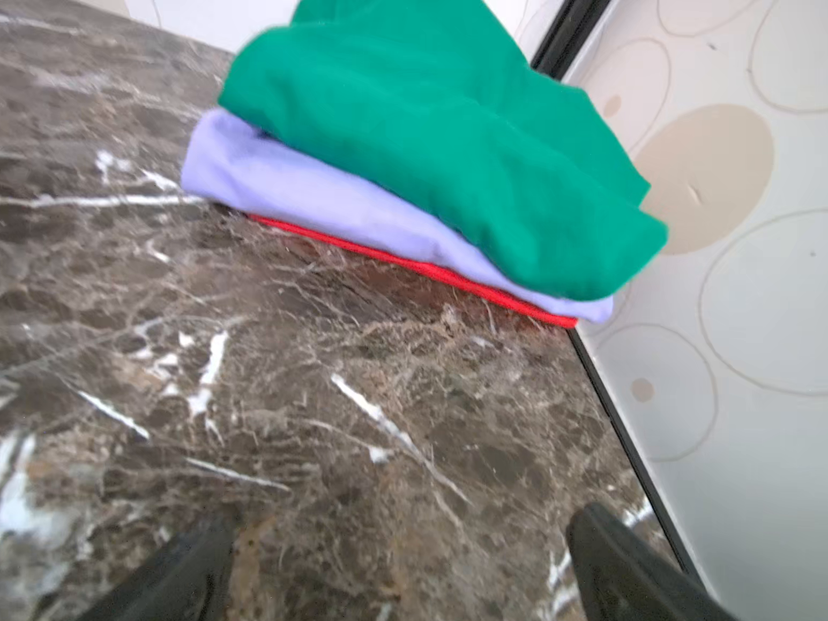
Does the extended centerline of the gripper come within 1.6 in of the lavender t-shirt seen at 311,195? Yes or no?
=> no
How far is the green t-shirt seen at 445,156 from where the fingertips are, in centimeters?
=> around 15.2 cm
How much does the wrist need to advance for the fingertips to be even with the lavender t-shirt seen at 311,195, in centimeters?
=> around 13.4 cm
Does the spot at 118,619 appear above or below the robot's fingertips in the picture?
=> below
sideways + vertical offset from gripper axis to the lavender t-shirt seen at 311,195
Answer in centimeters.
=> left by 4.9 cm and up by 5.8 cm
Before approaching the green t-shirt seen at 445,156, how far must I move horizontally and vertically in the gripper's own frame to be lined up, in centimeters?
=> right by 2.0 cm and up by 7.6 cm
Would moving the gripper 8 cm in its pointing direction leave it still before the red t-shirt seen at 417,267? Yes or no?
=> yes
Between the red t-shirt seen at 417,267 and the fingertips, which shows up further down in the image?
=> the fingertips
